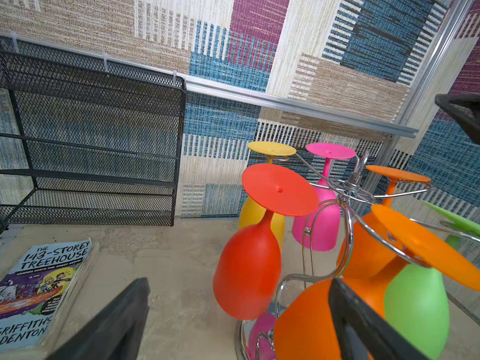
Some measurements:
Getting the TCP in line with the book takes thirty-three centimetres to the left and twenty-three centimetres down.
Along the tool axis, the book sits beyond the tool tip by eleven centimetres.
